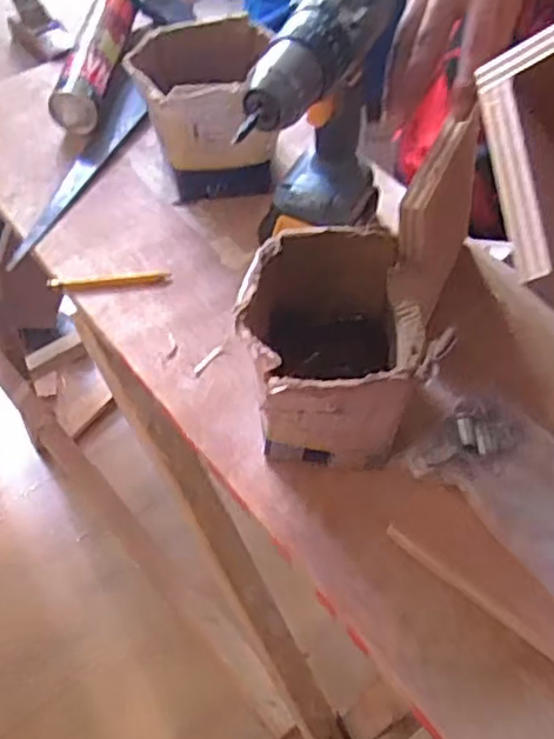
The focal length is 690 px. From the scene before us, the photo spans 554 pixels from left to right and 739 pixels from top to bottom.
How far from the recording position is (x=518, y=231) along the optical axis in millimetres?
415

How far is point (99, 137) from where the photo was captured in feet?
2.382

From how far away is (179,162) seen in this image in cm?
64.7

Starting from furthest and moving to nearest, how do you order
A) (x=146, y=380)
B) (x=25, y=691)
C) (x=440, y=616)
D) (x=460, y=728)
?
1. (x=25, y=691)
2. (x=146, y=380)
3. (x=440, y=616)
4. (x=460, y=728)

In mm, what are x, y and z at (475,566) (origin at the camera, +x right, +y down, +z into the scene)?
(130, 130, 443)

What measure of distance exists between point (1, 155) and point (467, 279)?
477 millimetres

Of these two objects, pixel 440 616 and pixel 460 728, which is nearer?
pixel 460 728

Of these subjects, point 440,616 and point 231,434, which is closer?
point 440,616

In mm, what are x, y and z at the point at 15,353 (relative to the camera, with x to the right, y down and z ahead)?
(-490, -26, 1296)

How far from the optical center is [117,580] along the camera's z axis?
1.407 meters

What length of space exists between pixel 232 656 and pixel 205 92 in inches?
26.73

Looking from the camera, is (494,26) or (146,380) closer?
(494,26)

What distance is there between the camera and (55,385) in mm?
1585

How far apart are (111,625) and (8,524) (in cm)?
31.8

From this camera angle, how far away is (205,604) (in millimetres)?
958

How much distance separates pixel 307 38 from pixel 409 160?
32.3 cm

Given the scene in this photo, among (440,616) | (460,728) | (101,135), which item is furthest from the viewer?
(101,135)

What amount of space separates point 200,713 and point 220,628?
457 mm

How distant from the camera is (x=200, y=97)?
1.983 ft

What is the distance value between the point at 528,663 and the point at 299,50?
0.411 meters

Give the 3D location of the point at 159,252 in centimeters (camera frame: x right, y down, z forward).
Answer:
(-10.8, -10.4, 63.9)

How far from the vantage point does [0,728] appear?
1217 millimetres

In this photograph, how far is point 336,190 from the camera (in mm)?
594
